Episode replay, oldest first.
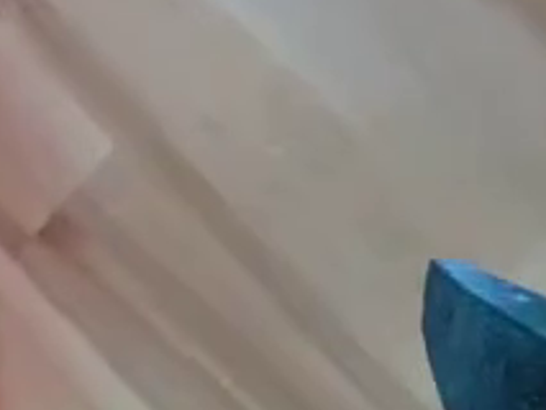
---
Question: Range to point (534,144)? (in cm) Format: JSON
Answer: {"value_cm": 20.6}

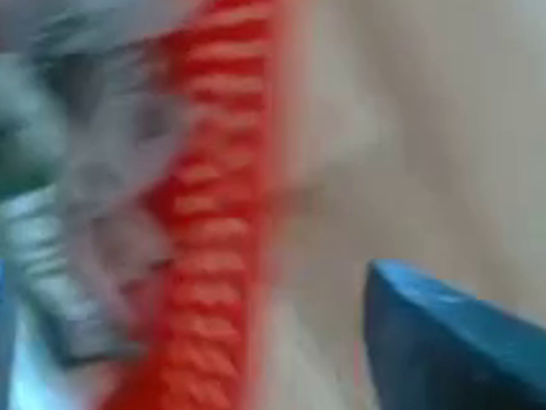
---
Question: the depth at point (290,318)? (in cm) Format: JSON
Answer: {"value_cm": 21.9}

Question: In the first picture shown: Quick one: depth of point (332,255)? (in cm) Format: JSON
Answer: {"value_cm": 21.4}

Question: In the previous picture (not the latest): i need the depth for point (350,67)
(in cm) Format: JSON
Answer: {"value_cm": 20.8}

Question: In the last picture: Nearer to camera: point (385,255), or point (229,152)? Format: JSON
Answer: {"value": "point (229,152)"}

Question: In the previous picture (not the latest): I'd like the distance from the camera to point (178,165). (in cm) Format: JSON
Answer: {"value_cm": 21.6}

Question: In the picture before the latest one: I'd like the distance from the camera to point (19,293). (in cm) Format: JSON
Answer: {"value_cm": 22.5}

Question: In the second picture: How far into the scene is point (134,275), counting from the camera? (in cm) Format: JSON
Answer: {"value_cm": 19.1}

